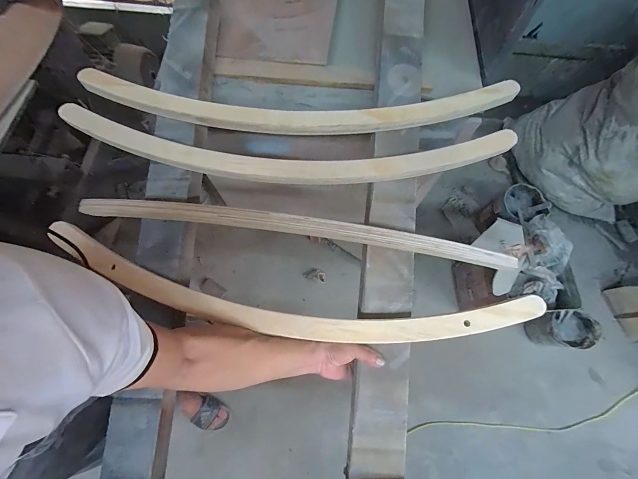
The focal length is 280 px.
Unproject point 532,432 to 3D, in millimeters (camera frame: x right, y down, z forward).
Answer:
(841, 761, 1101)

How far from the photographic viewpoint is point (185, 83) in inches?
23.75

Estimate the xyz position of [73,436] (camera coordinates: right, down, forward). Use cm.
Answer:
(-49.9, 40.0, 56.9)

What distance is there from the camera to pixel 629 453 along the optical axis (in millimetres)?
1095

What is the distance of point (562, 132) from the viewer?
122.3 cm

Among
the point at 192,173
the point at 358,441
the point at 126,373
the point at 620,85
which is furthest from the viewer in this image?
the point at 620,85

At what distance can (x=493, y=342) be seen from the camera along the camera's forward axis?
1.15 m

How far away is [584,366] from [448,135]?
4.105ft

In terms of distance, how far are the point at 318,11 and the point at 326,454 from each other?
145.1 cm

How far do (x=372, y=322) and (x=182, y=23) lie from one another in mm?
738

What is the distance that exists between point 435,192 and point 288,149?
108.1 cm

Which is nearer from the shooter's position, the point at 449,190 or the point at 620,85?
the point at 620,85

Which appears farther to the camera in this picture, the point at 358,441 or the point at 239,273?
the point at 239,273

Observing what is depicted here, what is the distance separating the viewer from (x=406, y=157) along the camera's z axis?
52.9 cm

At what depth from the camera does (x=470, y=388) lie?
44.49 inches

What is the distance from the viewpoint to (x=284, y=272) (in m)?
1.32

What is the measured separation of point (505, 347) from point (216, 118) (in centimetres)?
131.8

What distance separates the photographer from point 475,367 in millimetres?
1144

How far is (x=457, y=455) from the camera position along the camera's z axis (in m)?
1.10

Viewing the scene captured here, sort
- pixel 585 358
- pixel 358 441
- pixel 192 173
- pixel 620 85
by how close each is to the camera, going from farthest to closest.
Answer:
pixel 585 358 → pixel 620 85 → pixel 192 173 → pixel 358 441

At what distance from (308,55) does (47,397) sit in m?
0.72

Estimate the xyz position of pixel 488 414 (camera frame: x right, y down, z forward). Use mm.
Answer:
(671, 691, 1108)

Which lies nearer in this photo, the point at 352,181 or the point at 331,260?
the point at 352,181
